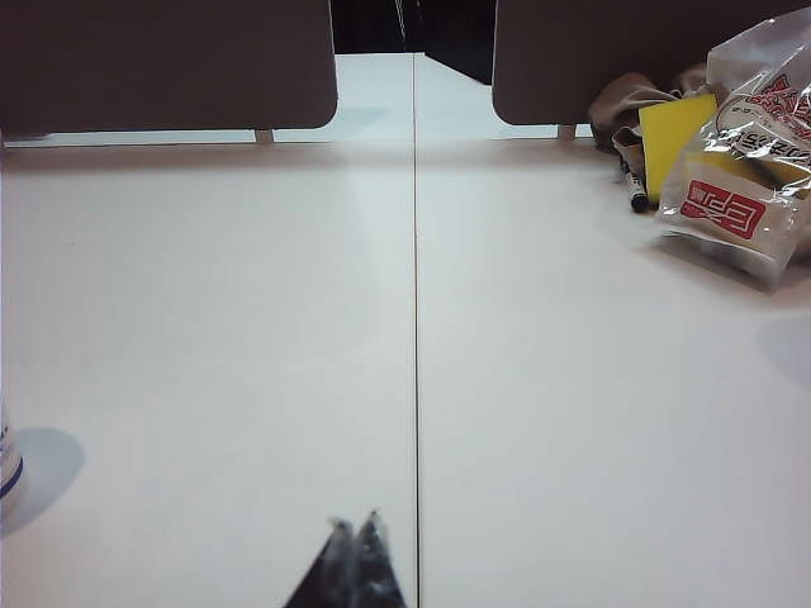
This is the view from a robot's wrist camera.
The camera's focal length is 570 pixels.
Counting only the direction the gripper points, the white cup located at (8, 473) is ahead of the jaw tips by 5.0 inches.
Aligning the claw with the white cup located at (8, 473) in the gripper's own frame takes 7.4 inches to the left and 5.2 inches down.
